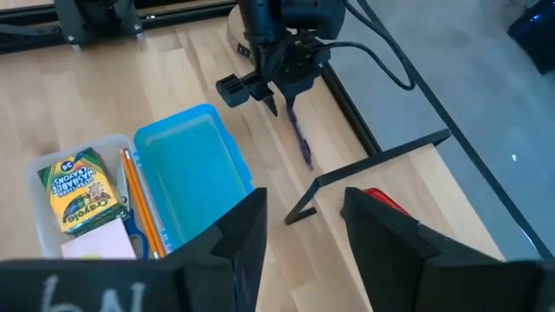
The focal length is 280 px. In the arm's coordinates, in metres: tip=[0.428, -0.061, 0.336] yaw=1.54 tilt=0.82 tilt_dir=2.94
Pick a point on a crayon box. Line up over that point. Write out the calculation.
Crayon box: at (82, 191)
Going straight down, the gripper lands at: (240, 267)
Offset right in the image ~ -0.215 m
Offset up in the image ~ 0.088 m
Image right, in the arm's axes = (cos(yaw), sin(yaw)) = (cos(1.54), sin(1.54)) = (0.031, 1.000)
Image up, in the arm's axes = (-sin(yaw), cos(yaw)) = (-1.000, 0.031)
Move = offset right * image right + offset up * image up = -0.215 * (0.031, 1.000) + 0.088 * (-1.000, 0.031) = (-0.095, -0.212) m
New position = tip + move = (0.428, -0.061) + (-0.095, -0.212) = (0.333, -0.273) m
Length of the move = sqrt((-0.095)**2 + (-0.212)**2) = 0.232 m
Lined up before the move (within 0.02 m)? 0.232 >= 0.02, so no
